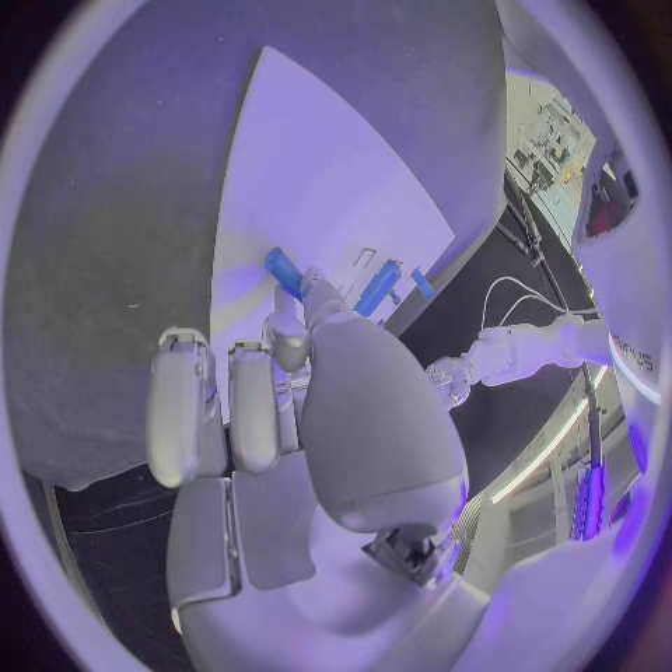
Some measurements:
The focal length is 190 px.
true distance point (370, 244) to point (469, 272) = 25.9 in
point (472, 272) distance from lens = 22.8 in
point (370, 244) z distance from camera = 6.7 in
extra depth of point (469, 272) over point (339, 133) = 19.9 in
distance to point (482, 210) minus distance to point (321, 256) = 5.6 in
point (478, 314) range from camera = 22.8 in
